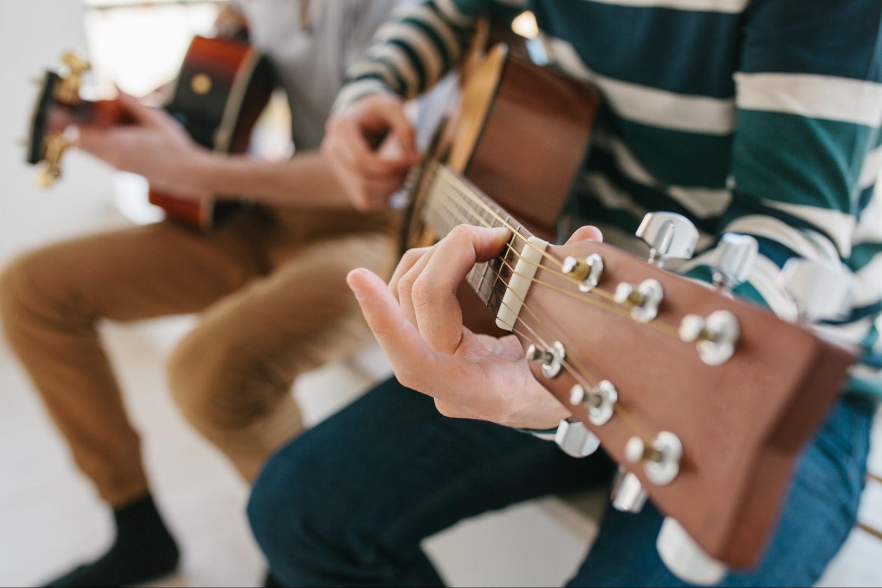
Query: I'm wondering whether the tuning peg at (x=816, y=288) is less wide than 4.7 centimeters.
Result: Yes
